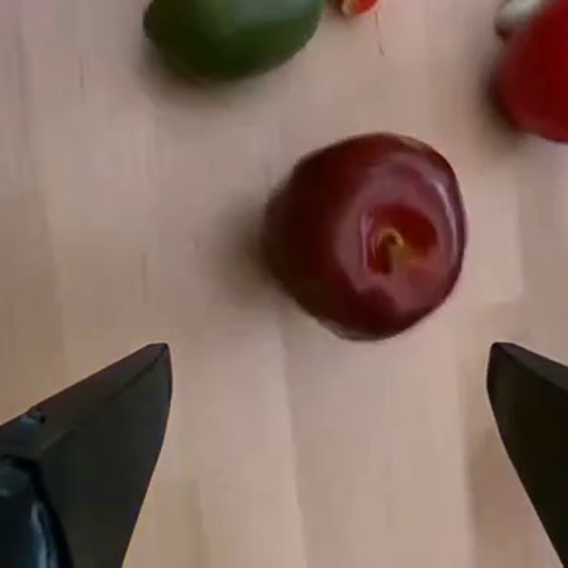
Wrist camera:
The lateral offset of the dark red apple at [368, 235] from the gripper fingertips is 1.8 centimetres to the right.
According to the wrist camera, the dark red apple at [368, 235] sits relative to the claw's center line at 1.2 centimetres up.
